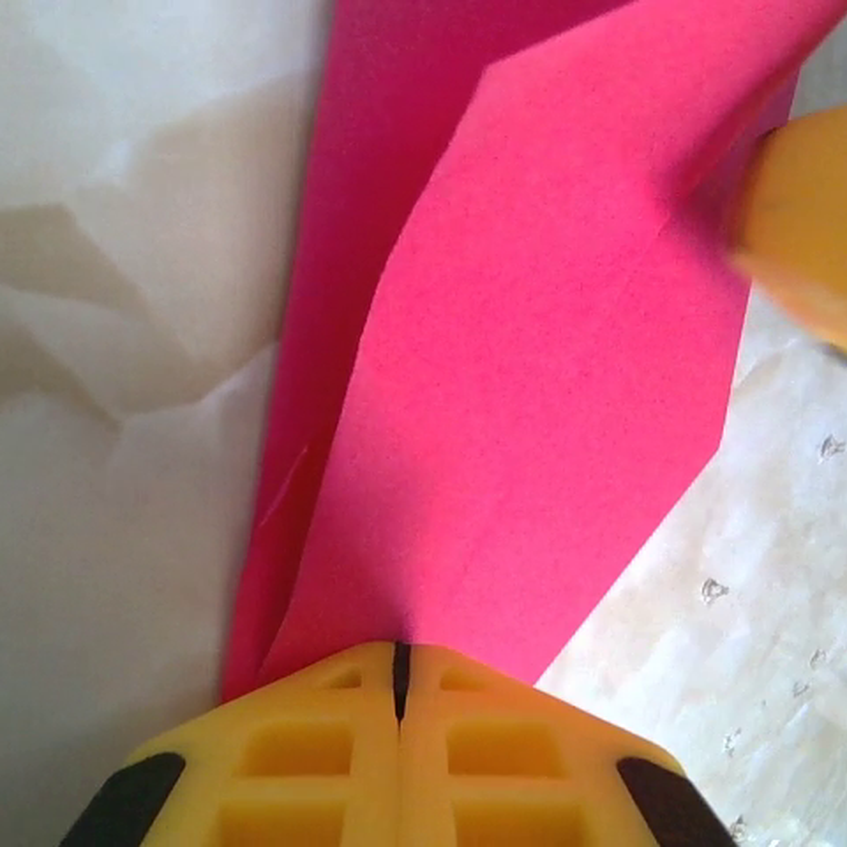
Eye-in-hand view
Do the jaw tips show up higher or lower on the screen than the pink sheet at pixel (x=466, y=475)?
Lower.
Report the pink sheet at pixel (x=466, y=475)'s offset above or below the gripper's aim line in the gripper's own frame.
Up 2.5 centimetres.
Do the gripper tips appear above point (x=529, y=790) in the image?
Yes.
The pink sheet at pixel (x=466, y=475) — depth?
9.3 centimetres.
